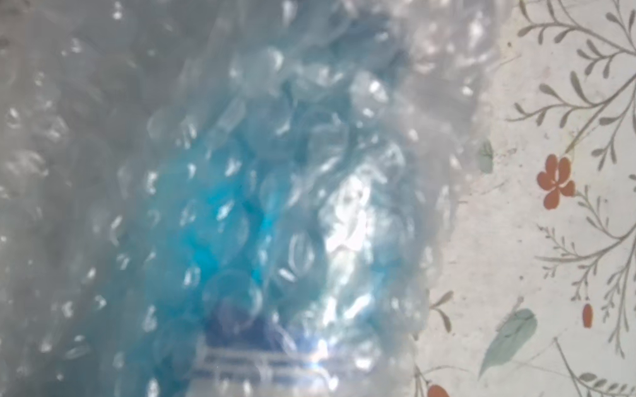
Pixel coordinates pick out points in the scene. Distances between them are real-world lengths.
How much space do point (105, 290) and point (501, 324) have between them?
13.2cm

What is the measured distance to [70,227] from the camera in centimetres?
10.0

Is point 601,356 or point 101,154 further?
point 601,356

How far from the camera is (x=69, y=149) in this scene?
101mm

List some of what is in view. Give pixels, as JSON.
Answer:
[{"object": "wrap", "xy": [231, 263]}]

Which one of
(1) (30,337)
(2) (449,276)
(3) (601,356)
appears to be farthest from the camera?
(3) (601,356)

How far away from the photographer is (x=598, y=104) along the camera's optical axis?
184mm

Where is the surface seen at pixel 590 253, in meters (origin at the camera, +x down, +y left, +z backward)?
(0.020, -0.100, -0.179)

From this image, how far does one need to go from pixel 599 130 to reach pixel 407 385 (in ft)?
0.394

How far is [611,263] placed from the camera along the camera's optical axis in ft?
0.604

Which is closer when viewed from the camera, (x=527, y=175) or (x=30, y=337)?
(x=30, y=337)

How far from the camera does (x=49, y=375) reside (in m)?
0.096

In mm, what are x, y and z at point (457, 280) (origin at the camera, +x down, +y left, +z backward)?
(26, -45, -152)

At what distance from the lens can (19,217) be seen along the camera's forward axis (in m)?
0.095

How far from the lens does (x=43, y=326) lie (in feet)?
0.315

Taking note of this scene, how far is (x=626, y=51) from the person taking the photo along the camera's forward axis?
0.632 ft

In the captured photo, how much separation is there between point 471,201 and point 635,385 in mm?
102

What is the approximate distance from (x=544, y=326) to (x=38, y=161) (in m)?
0.175
